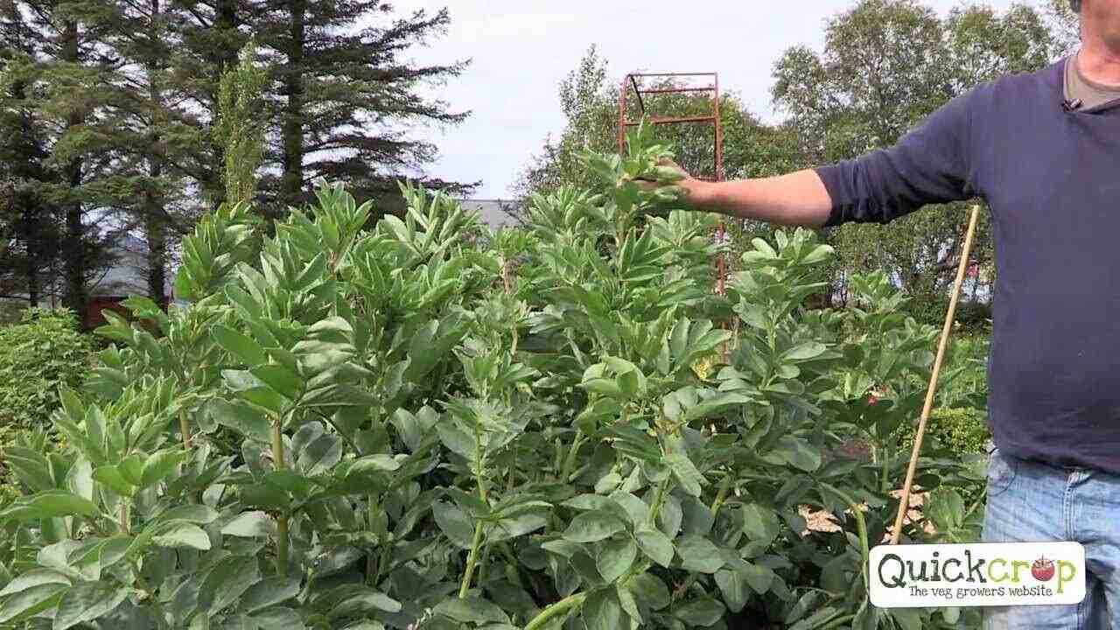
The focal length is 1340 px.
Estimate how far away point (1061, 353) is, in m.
2.618
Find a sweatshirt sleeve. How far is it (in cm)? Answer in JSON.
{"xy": [905, 171], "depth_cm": 297.2}
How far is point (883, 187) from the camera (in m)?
2.999
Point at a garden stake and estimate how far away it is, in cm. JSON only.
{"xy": [934, 377], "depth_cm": 275.0}
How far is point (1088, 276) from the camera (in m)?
2.597
